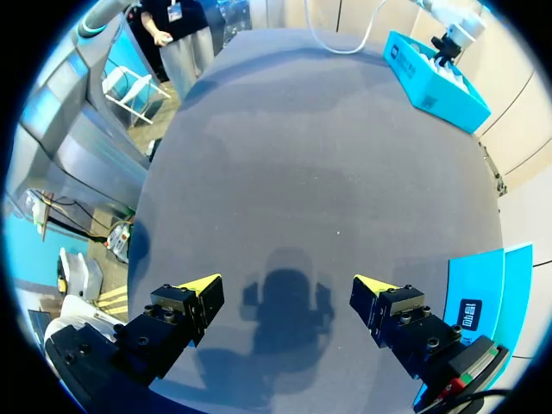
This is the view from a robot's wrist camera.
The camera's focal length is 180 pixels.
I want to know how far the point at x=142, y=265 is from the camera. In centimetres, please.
About 25.6 cm.
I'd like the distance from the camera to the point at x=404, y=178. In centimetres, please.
About 29.4 cm.
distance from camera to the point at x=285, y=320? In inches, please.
About 9.2 in.
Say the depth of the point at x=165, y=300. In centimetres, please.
About 6.3 cm.
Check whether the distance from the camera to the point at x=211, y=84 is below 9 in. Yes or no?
No.
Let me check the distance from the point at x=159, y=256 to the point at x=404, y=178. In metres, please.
About 0.480 m.
